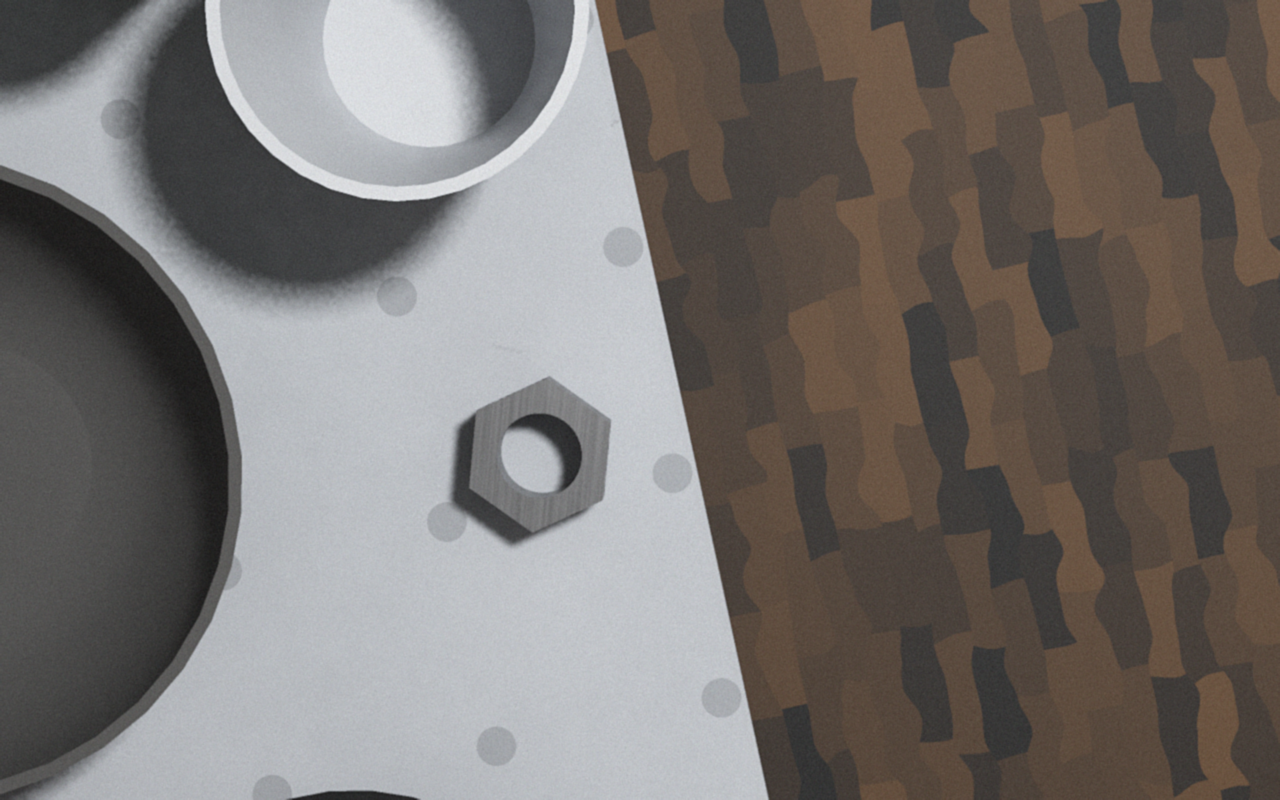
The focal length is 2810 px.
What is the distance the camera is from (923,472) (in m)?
1.457

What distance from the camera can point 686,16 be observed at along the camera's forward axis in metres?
1.448

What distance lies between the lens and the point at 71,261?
664 millimetres

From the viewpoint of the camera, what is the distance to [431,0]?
0.678 m

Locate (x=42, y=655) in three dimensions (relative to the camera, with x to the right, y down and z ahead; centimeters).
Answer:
(-14.4, 6.2, 67.7)

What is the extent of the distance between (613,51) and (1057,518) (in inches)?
13.13

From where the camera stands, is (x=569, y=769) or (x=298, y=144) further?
(x=569, y=769)

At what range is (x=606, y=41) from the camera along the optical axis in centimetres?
144.9

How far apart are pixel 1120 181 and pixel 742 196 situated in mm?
195

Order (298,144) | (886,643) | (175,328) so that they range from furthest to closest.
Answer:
(886,643) > (175,328) > (298,144)

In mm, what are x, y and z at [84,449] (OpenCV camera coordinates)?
(-135, 12, 684)

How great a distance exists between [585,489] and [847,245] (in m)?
0.798

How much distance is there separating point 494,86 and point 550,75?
56mm

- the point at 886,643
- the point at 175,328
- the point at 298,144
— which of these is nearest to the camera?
the point at 298,144

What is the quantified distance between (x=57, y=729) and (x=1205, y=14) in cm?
94.0

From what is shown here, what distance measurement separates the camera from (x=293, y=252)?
685 mm

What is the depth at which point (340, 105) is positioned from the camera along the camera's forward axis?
0.675 m

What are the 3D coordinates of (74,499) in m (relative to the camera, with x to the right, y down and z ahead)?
(-0.138, 0.024, 0.684)

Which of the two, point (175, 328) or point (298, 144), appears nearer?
point (298, 144)

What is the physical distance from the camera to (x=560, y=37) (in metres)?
0.623

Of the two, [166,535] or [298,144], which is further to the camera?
[166,535]

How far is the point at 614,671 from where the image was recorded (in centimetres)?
68.9

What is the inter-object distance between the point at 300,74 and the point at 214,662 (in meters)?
0.147
